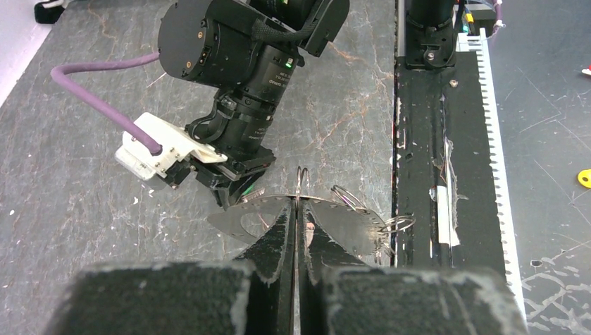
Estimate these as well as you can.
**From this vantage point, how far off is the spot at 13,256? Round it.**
Close to 17 in.

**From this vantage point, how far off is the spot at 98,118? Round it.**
Close to 20 in.

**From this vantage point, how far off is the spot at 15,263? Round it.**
Close to 17 in.

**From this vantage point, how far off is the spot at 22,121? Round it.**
Close to 21 in.

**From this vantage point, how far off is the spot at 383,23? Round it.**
Close to 20 in.

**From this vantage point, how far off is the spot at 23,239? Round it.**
Close to 17 in.

